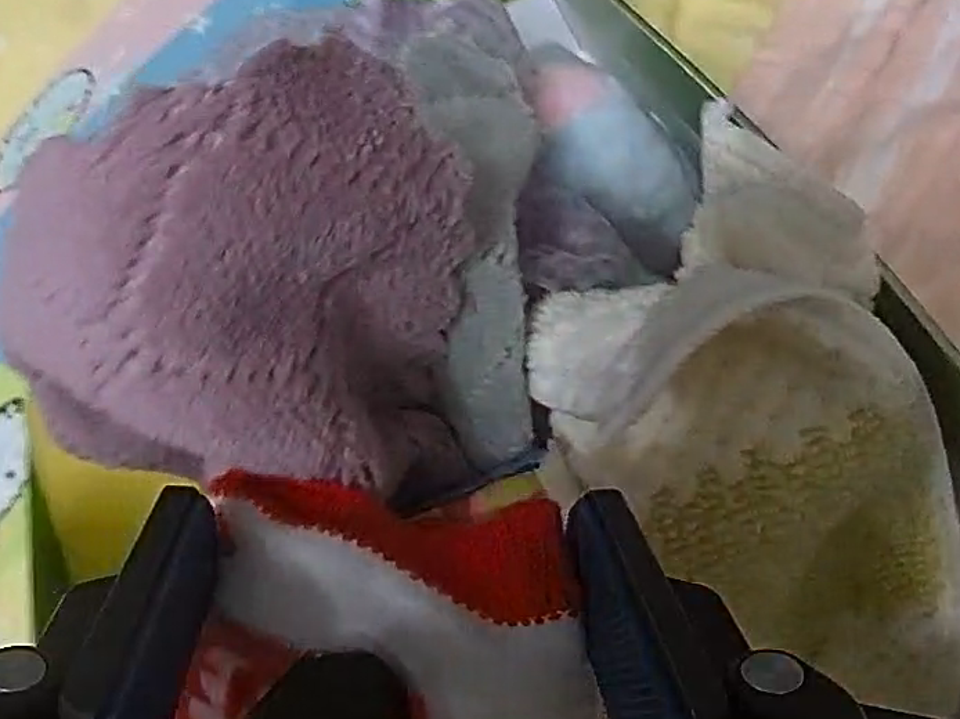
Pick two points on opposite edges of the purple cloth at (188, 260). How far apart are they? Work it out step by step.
Real size: about 7.5 cm
Edge pixels: (3, 255), (459, 269)
Size in the image = sqrt((459 - 3)^2 + (269 - 255)^2) = 456 px
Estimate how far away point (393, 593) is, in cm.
10.4
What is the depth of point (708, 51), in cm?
27.1
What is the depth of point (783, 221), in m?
0.13
